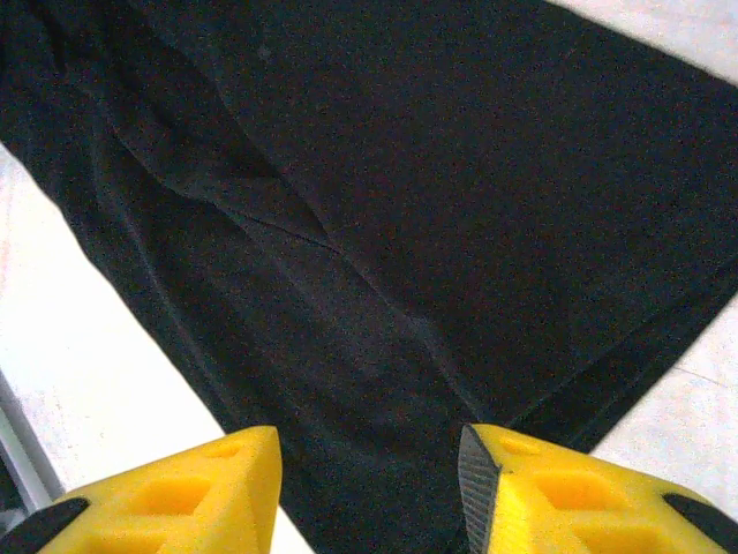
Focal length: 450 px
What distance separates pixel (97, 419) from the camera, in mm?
290 mm
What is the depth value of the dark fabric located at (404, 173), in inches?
7.7 in
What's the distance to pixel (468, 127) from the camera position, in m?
0.184 m
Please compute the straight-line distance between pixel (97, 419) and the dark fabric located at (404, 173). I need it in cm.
25.1 cm
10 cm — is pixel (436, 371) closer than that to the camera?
nope
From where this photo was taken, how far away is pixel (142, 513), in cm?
6.6 cm
